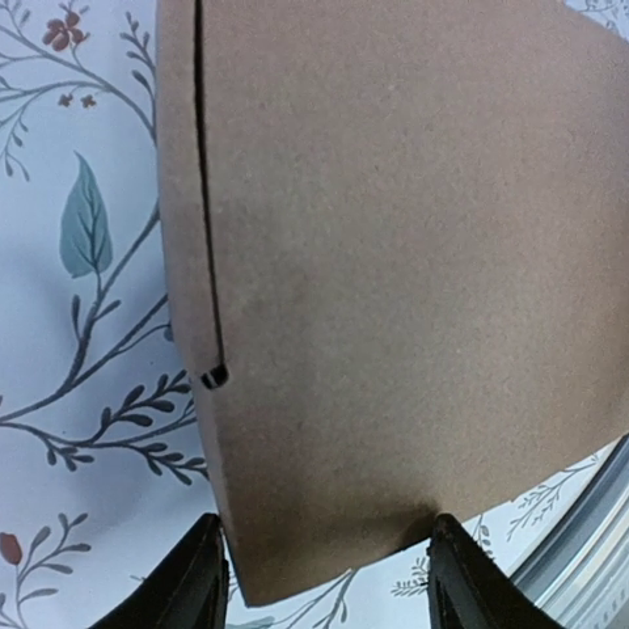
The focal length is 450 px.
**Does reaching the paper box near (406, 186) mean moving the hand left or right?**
right

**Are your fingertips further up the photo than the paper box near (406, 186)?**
no

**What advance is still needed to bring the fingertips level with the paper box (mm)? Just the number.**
18

